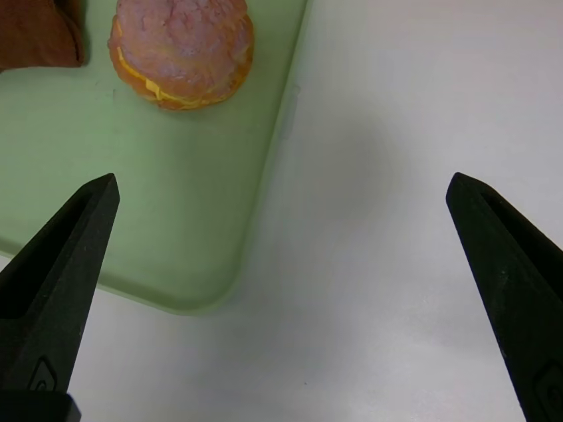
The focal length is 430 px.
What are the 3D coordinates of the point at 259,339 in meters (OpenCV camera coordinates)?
(-0.013, 0.072, 0.243)

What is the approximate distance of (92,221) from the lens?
0.316 ft

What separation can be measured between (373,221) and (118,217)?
15.0 cm

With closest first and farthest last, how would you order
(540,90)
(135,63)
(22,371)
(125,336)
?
1. (22,371)
2. (135,63)
3. (540,90)
4. (125,336)

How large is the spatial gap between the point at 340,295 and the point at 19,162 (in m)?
0.219

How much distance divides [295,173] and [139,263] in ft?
0.352

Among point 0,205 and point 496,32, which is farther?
point 0,205

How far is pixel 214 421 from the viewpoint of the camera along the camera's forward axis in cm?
24.3

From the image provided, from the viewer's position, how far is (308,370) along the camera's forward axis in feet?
0.782

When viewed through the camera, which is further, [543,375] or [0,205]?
[0,205]

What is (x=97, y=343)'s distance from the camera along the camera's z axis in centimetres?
25.4

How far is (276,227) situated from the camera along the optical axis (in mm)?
245

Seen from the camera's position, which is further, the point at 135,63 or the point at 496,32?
the point at 496,32

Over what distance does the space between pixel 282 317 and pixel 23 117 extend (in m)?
0.209

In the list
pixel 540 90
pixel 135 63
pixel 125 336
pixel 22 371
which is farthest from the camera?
pixel 125 336

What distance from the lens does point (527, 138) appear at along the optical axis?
231mm

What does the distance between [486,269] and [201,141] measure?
0.185 m

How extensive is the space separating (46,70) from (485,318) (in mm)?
298

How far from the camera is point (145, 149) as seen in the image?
256mm

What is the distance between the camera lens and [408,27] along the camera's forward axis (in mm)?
241

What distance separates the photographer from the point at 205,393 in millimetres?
245

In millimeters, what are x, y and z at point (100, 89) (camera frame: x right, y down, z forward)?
(-114, -77, 262)

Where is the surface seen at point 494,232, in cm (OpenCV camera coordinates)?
(4.6, 0.5, 9.9)
